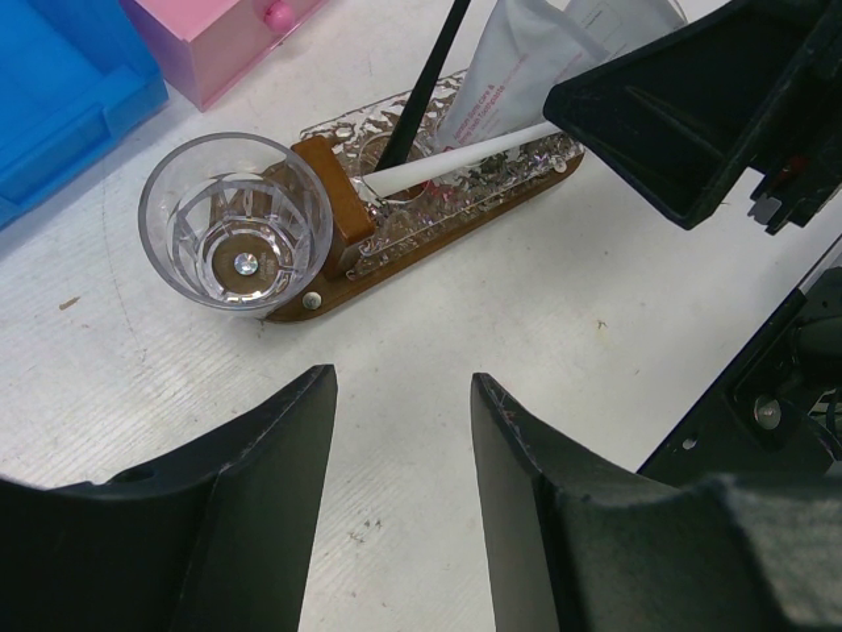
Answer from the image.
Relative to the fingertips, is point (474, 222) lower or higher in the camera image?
Higher
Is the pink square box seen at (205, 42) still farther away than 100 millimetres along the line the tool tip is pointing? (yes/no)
Yes
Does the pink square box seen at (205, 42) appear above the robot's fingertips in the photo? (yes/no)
Yes
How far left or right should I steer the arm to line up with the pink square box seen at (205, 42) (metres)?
0.12 metres to the left
